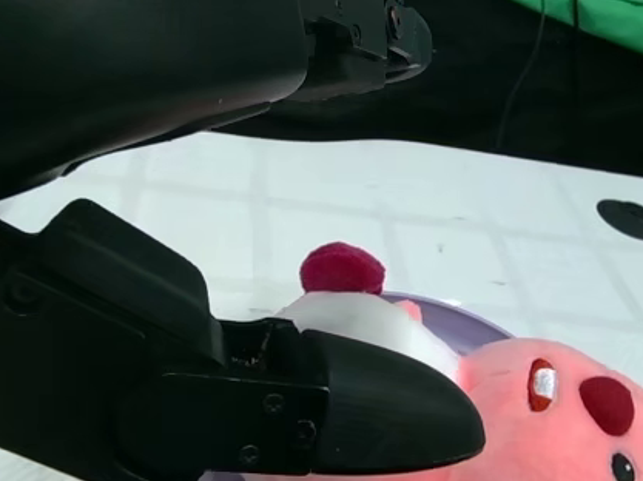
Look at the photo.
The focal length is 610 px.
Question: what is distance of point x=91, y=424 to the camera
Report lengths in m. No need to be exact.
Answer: About 0.09 metres

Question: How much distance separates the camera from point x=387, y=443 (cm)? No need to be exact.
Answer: About 11 centimetres

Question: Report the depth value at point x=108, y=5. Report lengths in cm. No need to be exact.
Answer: About 6 centimetres

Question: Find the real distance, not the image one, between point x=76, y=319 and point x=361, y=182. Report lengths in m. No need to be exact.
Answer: About 0.41 metres

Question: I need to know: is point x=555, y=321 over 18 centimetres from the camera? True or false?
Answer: True

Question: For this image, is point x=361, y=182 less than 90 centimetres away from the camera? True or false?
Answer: True

